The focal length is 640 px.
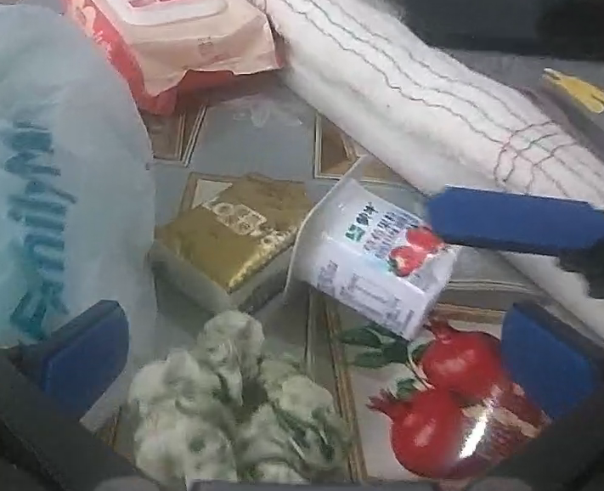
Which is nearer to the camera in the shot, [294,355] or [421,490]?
[421,490]

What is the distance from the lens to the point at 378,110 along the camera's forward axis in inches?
14.56

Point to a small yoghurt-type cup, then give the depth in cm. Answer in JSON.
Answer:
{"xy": [382, 257], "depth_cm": 25.6}

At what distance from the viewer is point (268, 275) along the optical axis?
279 mm

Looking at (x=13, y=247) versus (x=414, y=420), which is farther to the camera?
(x=414, y=420)

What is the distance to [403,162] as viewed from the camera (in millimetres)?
364

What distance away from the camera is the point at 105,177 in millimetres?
240

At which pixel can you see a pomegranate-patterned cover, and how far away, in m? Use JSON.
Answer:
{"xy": [446, 423], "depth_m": 0.242}

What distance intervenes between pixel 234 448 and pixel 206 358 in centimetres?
3.5

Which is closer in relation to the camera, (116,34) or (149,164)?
(149,164)

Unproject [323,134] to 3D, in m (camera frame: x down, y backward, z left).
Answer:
(-0.068, -0.387, -0.013)

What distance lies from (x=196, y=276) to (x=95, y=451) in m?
0.201

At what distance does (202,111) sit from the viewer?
0.399 m

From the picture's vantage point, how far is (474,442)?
0.237 metres

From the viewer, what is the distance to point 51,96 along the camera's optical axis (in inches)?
9.64

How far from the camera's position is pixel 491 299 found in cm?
29.9

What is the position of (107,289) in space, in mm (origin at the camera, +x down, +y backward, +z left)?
(16, -217, 68)

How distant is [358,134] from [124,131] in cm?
16.4

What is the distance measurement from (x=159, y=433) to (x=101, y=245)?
7.0cm

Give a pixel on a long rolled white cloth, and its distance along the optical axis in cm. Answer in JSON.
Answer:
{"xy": [395, 83], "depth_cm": 35.9}

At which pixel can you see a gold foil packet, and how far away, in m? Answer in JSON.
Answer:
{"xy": [238, 232], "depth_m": 0.283}
